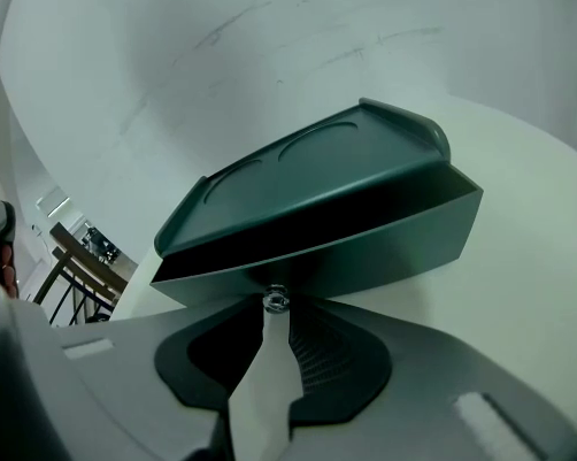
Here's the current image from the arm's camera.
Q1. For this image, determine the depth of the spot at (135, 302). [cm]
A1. ~26.3 cm

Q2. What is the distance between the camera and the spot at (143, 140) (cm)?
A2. ~32.3 cm

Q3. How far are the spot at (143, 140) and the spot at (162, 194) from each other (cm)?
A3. ~17.2 cm

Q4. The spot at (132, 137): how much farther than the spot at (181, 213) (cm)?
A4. ~13.4 cm

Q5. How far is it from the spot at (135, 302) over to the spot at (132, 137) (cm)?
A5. ~40.1 cm

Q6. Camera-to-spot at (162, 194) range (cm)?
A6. ~44.7 cm

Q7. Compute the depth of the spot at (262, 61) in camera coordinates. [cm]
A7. ~22.5 cm

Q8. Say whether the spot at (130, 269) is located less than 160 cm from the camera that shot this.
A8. No

